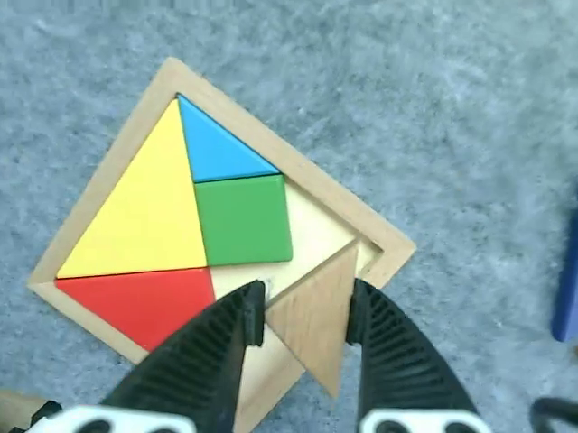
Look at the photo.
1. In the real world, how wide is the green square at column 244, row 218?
Roughly 3.6 cm.
